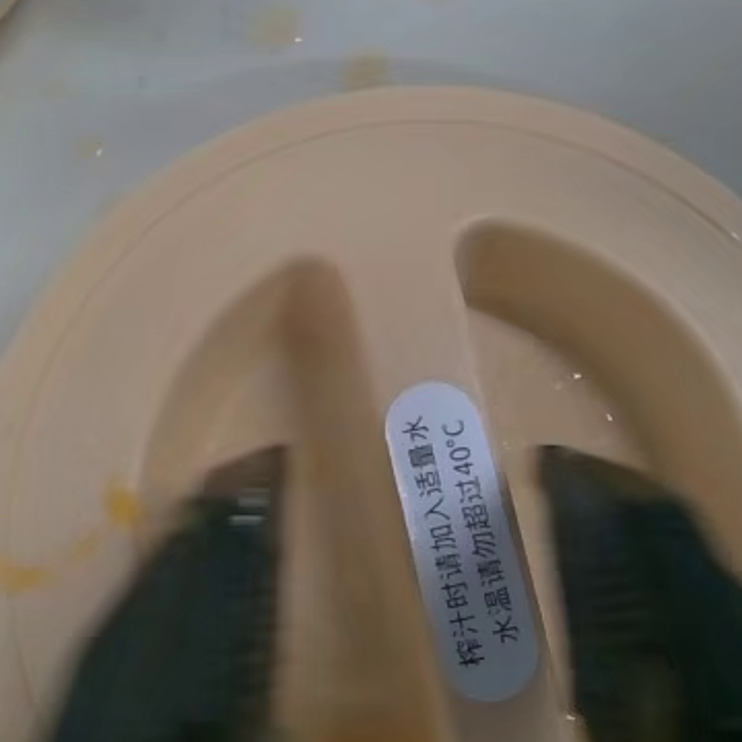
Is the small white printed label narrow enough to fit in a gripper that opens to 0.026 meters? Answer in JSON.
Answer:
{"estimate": true}
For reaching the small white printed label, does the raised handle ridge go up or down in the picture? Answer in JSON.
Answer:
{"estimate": "down"}
